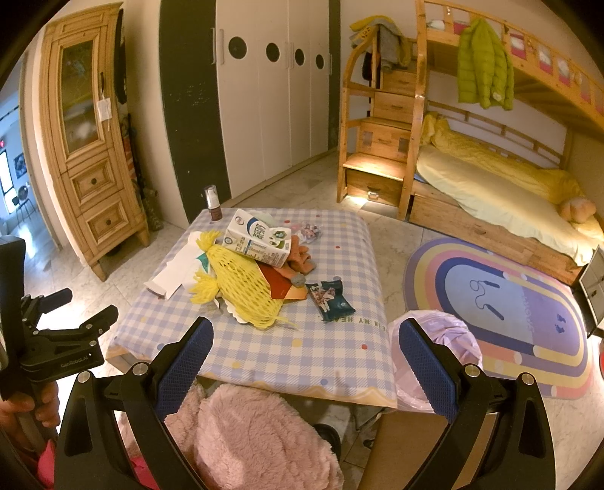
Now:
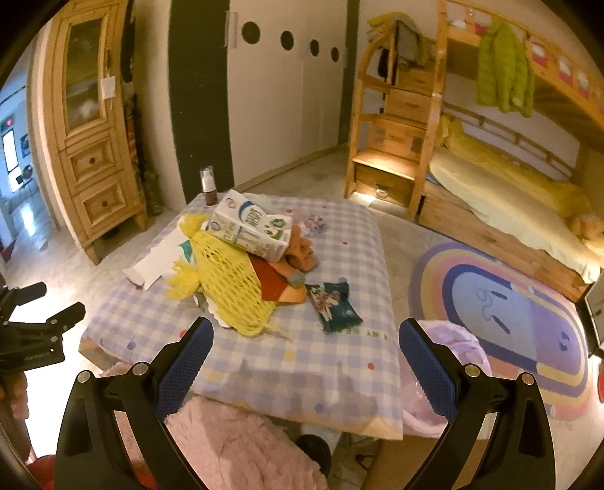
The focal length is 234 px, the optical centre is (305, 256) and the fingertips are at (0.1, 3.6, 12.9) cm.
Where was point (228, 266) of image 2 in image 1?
[242, 273]
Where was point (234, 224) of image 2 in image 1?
[244, 238]
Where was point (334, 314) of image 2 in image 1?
[331, 306]
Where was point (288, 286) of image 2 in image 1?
[292, 286]
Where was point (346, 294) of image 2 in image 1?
[340, 290]
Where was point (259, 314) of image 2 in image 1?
[270, 310]
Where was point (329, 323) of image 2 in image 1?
[327, 313]
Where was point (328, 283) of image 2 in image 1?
[324, 282]
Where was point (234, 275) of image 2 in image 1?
[247, 280]
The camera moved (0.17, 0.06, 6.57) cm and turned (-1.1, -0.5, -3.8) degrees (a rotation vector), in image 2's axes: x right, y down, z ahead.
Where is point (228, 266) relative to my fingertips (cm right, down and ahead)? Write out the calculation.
In image 1: (242, 273)
Lens distortion: too large to triangulate
Depth by eye ≈ 27.3 cm
Right of the camera ≈ -9.3 cm
Down from the camera ≈ 1.2 cm
Offset = (right, down, depth) - fingertips = (-9.3, 1.2, 27.3) - (0.1, 3.6, 12.9) = (-9.4, -2.4, 14.4) cm
Would the fingertips close on that exact spot? no
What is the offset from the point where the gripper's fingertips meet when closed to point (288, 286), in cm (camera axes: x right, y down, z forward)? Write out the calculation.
In image 1: (292, 286)
Lens distortion: small
Without the rotation = (292, 286) rotated by (1.1, 0.5, 3.8) degrees = (292, 281)
Disparity in y = 281 - 286 = -5 px, too small to triangulate
Depth by eye ≈ 30.4 cm
Right of the camera = (x - centre x) × depth / focal length = (288 - 305) × 30.4 / 234 = -2.2 cm
Down from the camera = (y - centre y) × depth / focal length = (286 - 256) × 30.4 / 234 = 3.9 cm
Offset = (right, down, depth) - fingertips = (-2.2, 3.9, 30.4) - (0.1, 3.6, 12.9) = (-2.3, 0.3, 17.5) cm
Would the fingertips close on that exact spot? no
